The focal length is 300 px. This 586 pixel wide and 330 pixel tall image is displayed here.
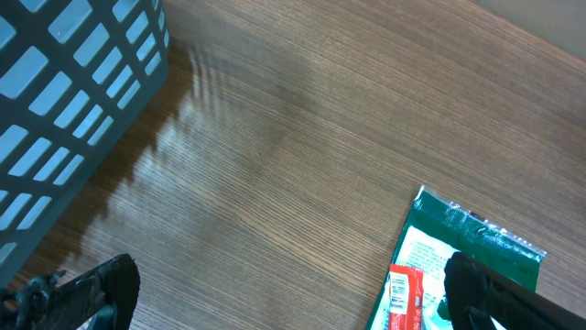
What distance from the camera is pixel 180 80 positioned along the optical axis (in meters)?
0.310

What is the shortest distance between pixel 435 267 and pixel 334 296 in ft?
0.332

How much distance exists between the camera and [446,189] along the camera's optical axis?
1.015ft

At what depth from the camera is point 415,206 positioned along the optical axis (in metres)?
0.299

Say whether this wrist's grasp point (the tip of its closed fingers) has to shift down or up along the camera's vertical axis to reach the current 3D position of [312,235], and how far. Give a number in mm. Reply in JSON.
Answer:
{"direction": "down", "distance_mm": 32}

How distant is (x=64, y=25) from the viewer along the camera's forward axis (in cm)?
15.7

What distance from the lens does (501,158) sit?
326 mm

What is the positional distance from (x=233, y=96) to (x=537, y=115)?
0.353 meters

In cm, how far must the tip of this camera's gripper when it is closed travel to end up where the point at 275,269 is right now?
18.6

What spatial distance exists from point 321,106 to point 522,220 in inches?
9.55

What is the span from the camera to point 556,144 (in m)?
0.339

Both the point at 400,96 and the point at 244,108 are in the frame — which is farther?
the point at 400,96

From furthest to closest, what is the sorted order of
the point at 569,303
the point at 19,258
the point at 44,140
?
1. the point at 569,303
2. the point at 19,258
3. the point at 44,140

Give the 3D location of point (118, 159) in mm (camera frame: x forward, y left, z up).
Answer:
(282, 167, 6)

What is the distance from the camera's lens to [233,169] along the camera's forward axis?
0.954ft

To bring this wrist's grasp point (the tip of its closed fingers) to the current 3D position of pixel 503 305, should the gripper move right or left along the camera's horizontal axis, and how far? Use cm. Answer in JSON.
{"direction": "right", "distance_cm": 5.0}

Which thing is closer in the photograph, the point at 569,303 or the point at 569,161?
the point at 569,303

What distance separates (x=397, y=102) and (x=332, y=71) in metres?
0.080

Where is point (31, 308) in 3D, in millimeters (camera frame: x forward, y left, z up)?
(62, 56, -30)

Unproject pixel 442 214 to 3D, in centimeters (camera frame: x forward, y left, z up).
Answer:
(29.9, -15.0, -4.9)

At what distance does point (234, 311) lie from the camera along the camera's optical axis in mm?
258

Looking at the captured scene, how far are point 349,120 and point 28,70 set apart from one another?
25.7 cm

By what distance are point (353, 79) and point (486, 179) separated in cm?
18.0

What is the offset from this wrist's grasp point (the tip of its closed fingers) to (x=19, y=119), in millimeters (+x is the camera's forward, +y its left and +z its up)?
(63, 147, 58)

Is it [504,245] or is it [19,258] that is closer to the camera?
[19,258]

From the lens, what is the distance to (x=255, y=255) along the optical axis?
272 millimetres

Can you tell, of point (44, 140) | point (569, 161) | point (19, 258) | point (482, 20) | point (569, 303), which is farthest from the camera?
point (482, 20)
